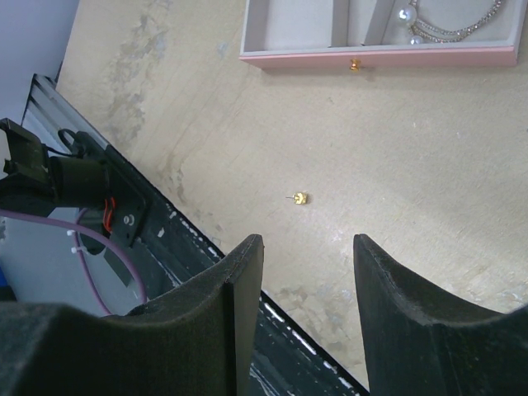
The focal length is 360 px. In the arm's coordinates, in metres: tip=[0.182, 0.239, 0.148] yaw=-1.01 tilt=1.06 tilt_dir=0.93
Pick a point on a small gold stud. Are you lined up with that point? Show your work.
Small gold stud: pixel (298, 197)
Where the gripper would land if lowered vertically: (409, 233)
Error right in the picture ~ -0.099 m
Error up in the picture ~ 0.030 m
Picture right, in the arm's axes = (cos(yaw), sin(yaw)) = (cos(-1.01), sin(-1.01)) = (0.532, -0.847)
Picture up, in the arm's axes = (-sin(yaw), cos(yaw)) = (0.847, 0.532)
Move = error right * picture right + error up * picture up = -0.099 * (0.532, -0.847) + 0.030 * (0.847, 0.532) = (-0.027, 0.100) m
New position = tip + move = (0.182, 0.239) + (-0.027, 0.100) = (0.155, 0.339) m
Distance to move = sqrt((-0.027)**2 + 0.100**2) = 0.104 m
Lined up (within 0.02 m)? 0.104 >= 0.02, so no
